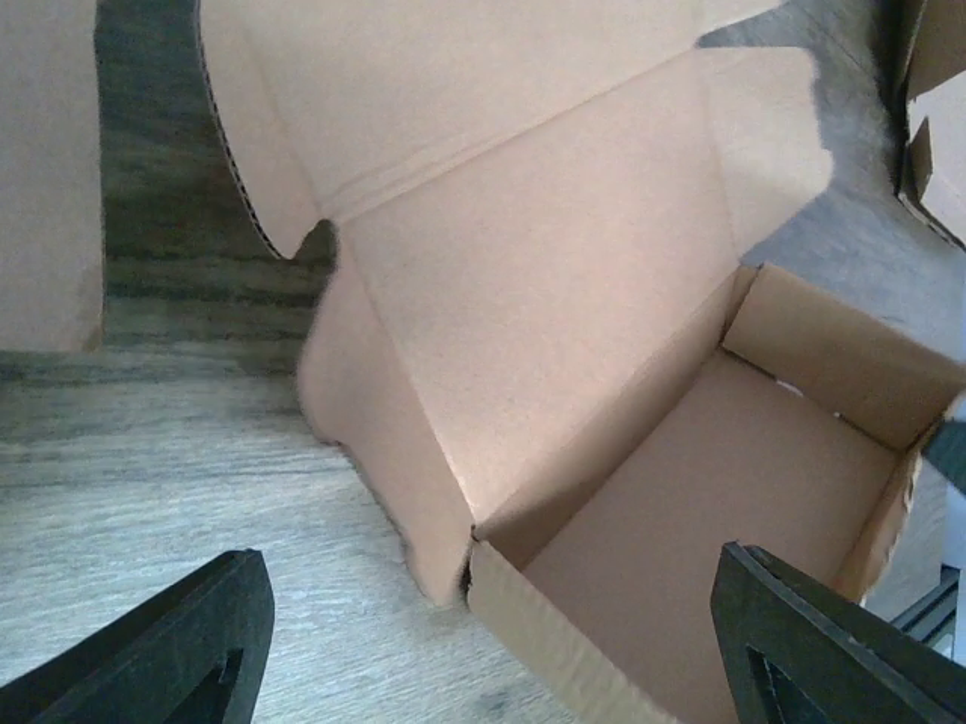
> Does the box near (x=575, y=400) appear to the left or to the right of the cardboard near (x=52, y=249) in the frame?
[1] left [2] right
[2]
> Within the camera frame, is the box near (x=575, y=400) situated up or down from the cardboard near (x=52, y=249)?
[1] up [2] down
[2]
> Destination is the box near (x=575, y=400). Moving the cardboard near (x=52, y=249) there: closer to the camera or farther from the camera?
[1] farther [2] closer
[1]
